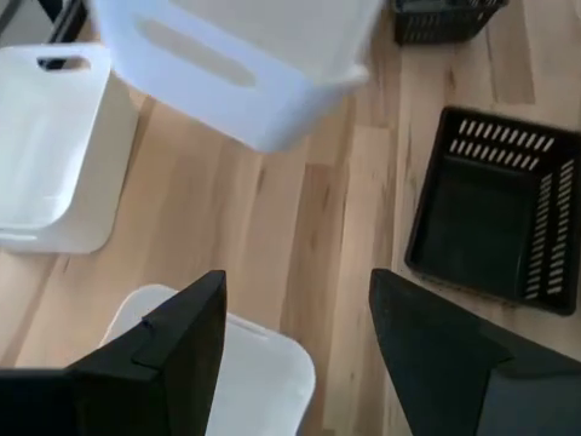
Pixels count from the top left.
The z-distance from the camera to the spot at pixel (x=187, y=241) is thirty-six centimetres.
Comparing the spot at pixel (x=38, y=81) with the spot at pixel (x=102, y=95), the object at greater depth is the spot at pixel (x=38, y=81).
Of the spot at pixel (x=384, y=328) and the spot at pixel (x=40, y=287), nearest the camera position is the spot at pixel (x=384, y=328).
